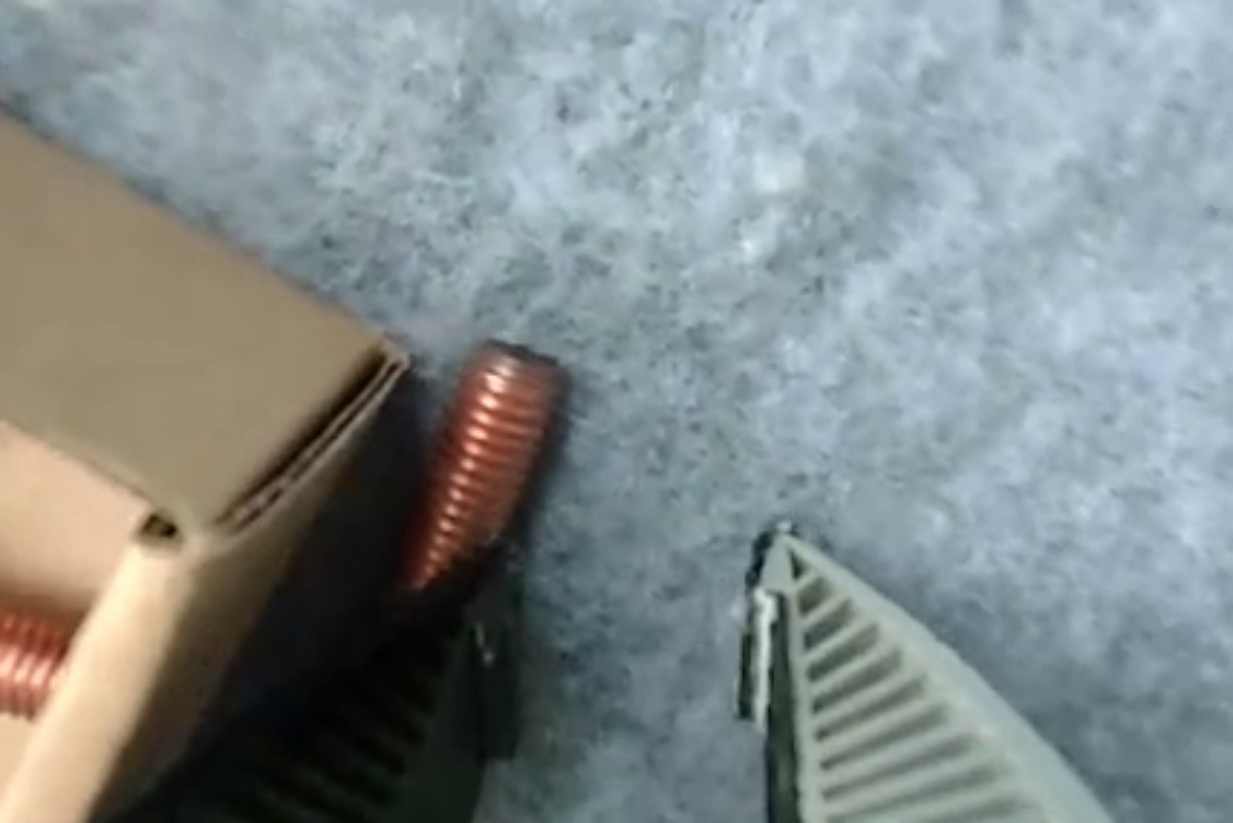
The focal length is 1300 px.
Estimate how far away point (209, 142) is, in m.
0.119
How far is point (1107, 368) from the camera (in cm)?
11.8
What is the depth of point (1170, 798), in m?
0.129
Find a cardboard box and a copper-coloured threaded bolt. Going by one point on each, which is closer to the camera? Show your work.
Cardboard box: at (137, 414), depth ≈ 8.7 cm
Copper-coloured threaded bolt: at (503, 408), depth ≈ 11.8 cm
Compare the depths: 8.7 < 11.8
Answer: cardboard box
